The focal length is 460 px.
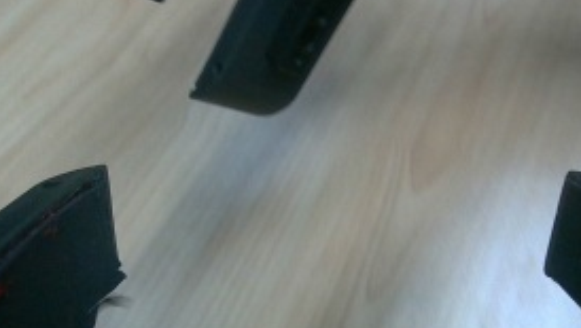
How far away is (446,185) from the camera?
23.0cm

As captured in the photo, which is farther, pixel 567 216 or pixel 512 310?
pixel 512 310

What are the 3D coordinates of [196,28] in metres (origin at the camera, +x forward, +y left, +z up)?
(0.293, 0.060, 0.086)

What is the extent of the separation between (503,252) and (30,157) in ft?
0.809

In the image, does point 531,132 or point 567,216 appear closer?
point 567,216

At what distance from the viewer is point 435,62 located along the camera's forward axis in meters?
0.271

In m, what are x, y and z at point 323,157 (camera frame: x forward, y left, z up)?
(0.241, -0.017, 0.003)

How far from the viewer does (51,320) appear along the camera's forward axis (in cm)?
6.9

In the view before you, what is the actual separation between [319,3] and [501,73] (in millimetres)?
153

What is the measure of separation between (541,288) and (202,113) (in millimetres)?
190

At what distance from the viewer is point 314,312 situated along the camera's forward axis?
0.201 metres

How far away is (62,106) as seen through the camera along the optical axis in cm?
26.6

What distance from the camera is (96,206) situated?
81 millimetres

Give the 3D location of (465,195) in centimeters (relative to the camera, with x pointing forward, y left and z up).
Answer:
(22.7, -8.6, -1.6)

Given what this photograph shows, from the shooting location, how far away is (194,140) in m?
0.250

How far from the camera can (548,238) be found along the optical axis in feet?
0.701

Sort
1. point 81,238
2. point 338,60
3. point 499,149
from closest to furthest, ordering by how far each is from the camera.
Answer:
1. point 81,238
2. point 499,149
3. point 338,60

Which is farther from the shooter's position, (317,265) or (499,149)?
(499,149)

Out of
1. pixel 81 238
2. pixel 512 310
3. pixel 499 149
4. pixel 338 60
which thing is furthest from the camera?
pixel 338 60

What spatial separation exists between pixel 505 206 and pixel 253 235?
0.123 meters

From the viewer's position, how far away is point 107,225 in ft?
0.276

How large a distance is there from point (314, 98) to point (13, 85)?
7.14 inches
